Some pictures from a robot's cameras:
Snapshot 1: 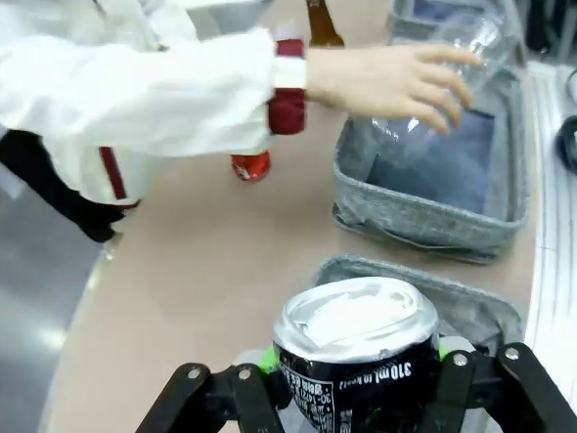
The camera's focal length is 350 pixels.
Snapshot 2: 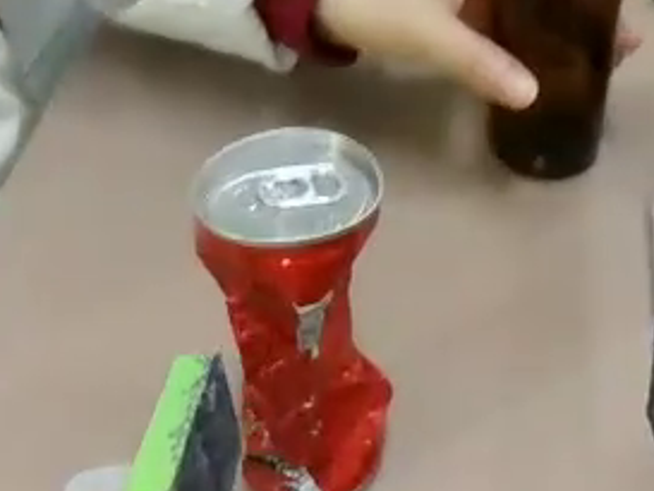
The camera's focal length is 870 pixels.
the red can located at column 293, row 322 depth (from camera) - 23.2 cm
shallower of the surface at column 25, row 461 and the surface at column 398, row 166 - the surface at column 25, row 461
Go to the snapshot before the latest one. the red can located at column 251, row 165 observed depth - 50.6 cm
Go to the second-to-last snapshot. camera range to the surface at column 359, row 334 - 10.0 cm
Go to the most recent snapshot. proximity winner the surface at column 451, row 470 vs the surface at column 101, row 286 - the surface at column 451, row 470
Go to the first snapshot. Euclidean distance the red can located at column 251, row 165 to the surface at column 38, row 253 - 202.2 cm
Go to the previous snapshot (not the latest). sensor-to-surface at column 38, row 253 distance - 182.2 cm
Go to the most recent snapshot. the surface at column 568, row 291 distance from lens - 35.3 cm
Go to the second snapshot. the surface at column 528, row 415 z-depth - 31.7 cm
